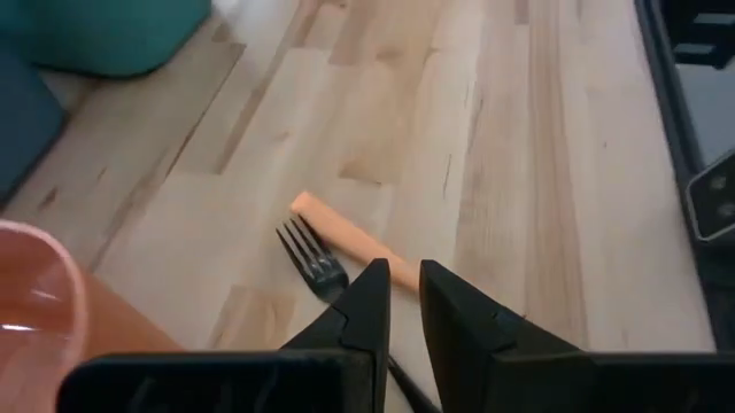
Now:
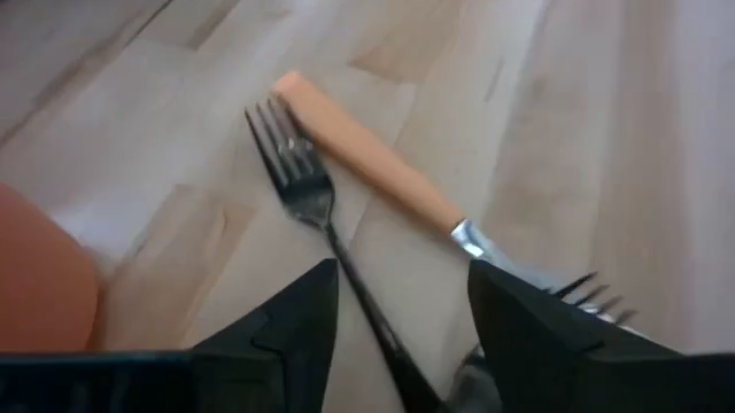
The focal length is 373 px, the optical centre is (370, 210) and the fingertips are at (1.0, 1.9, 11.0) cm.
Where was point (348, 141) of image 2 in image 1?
[354, 243]
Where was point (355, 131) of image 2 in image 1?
[355, 233]
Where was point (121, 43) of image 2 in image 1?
[160, 176]
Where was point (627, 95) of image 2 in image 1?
[540, 174]
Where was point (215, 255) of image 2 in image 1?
[272, 337]
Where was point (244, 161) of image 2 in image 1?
[278, 263]
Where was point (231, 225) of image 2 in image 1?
[280, 315]
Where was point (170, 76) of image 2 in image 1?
[206, 200]
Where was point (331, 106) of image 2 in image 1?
[334, 214]
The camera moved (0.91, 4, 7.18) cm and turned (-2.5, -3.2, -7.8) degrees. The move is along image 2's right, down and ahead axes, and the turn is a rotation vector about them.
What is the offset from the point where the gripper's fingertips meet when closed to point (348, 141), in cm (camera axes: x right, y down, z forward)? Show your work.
Same point in image 1: (354, 243)
Lens distortion: small
Corrected for the turn = (354, 243) rotated by (2.5, 3.2, 7.8) degrees = (372, 226)
Parallax in y = 226 - 141 = 85 px
Pixels from centre = 226 - 210 = 16 px
Depth = (focal length × move down - pixels from centre × move ahead) / parallax = (373 × 4 - 16 × 7.18) / 85 = (1492 - 114.88) / 85 = 1377.12 / 85 = 16.2 cm
Right of the camera = (x - centre x) × depth / focal length = (348 - 370) × 16.2 / 373 = -1.0 cm
Down from the camera = (y - centre y) × depth / focal length = (141 - 210) × 16.2 / 373 = -3.0 cm
From the fingertips = (right, down, depth) - fingertips = (-1.0, -3.0, 16.2) - (1.0, 1.9, 11.0) = (-2.0, -4.9, 5.2) cm
Between the fingers? no
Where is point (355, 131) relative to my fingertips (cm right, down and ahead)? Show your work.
Same point in image 1: (355, 233)
Lens distortion: small
Corrected for the turn = (355, 233) rotated by (2.5, 3.2, 7.8) degrees = (374, 216)
Parallax in y = 216 - 131 = 85 px
Pixels from centre = 216 - 210 = 6 px
Depth = (focal length × move down - pixels from centre × move ahead) / parallax = (373 × 4 - 6 × 7.18) / 85 = (1492 - 43.08) / 85 = 1448.92 / 85 = 17.0 cm
Right of the camera = (x - centre x) × depth / focal length = (355 - 370) × 17.0 / 373 = -0.7 cm
Down from the camera = (y - centre y) × depth / focal length = (131 - 210) × 17.0 / 373 = -3.6 cm
From the fingertips = (right, down, depth) - fingertips = (-0.7, -3.6, 17.0) - (1.0, 1.9, 11.0) = (-1.7, -5.5, 6.0) cm
Between the fingers? no
